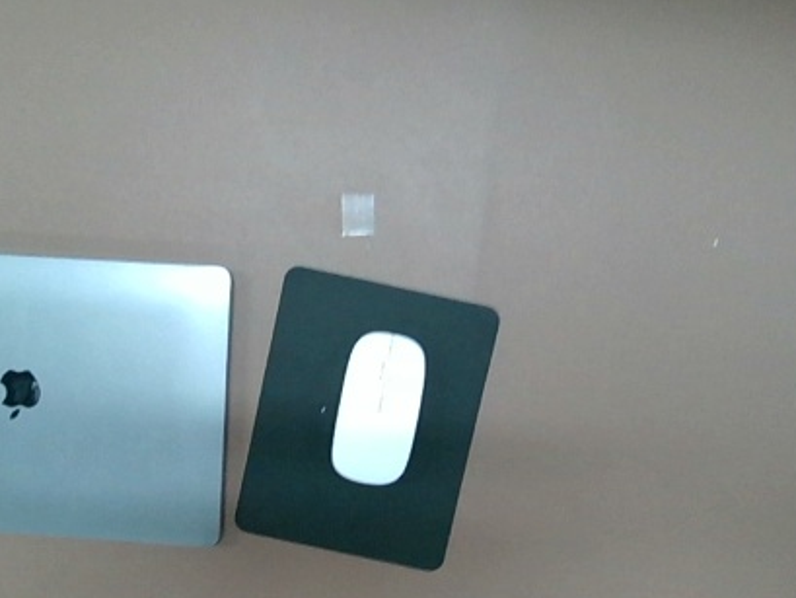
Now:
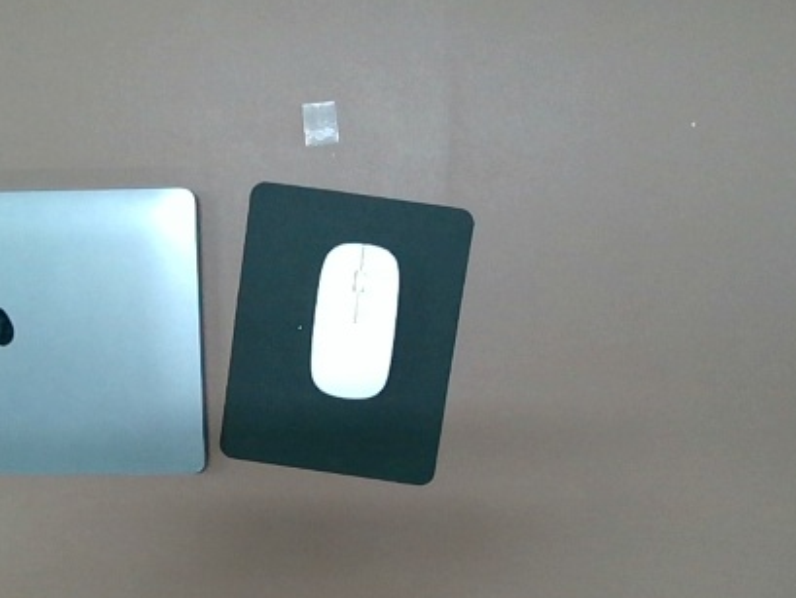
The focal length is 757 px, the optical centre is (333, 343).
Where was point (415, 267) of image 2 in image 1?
[440, 360]
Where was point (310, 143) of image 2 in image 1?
[347, 232]
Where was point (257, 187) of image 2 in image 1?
[292, 271]
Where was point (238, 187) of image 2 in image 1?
[273, 269]
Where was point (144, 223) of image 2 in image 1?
[179, 297]
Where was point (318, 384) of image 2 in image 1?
[337, 468]
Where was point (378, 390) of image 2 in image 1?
[396, 477]
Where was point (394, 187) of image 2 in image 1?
[425, 281]
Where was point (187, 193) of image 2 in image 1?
[224, 272]
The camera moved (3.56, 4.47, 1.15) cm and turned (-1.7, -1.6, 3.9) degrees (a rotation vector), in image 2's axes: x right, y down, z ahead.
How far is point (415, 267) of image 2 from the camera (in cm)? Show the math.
Match in image 1: (440, 360)
Lens distortion: small
Without the rotation = (440, 360) rotated by (1.7, 1.6, -3.9) degrees = (462, 330)
Parallax in y = 330 - 267 = 63 px
Pixels from centre = 330 - 343 = -13 px
Depth = (focal length × move down - pixels from centre × move ahead) / parallax = (757 × 4.47 - (-13) × 1.15) / 63 = (3383.79 - (-14.95)) / 63 = 3398.74 / 63 = 53.9 cm
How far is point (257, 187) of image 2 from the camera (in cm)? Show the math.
Match in image 1: (292, 271)
Lens distortion: small
Without the rotation = (292, 271) rotated by (1.7, 1.6, -3.9) degrees = (307, 251)
Parallax in y = 251 - 187 = 64 px
Pixels from centre = 251 - 343 = -92 px
Depth = (focal length × move down - pixels from centre × move ahead) / parallax = (757 × 4.47 - (-92) × 1.15) / 64 = (3383.79 - (-105.8)) / 64 = 3489.59 / 64 = 54.5 cm
